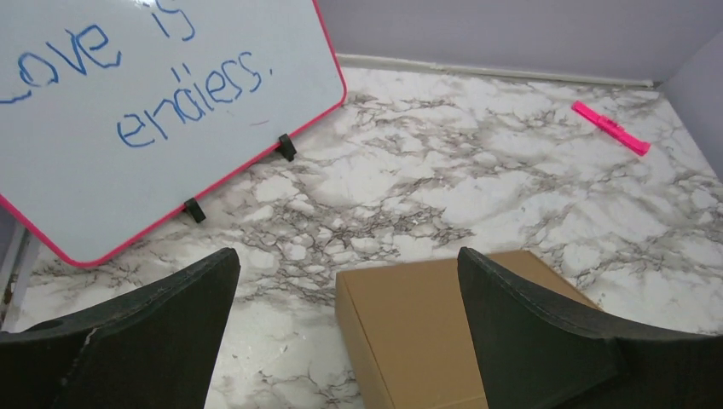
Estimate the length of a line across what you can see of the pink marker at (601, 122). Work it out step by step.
Actual span ≈ 16.1 cm
Endpoints: (572, 104), (647, 151)
Span in the image = √((647 - 572)² + (151 - 104)²) = 89 px
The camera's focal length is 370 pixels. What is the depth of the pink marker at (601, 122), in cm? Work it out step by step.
Depth = focal length · actual span / span in the image = 370 · 16.1 / 89 = 66.9 cm
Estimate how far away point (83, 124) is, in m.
0.365
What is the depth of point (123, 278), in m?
0.419
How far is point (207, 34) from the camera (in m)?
0.420
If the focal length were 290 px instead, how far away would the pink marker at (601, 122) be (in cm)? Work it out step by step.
Depth = focal length · actual span / span in the image = 290 · 16.1 / 89 = 52.5 cm
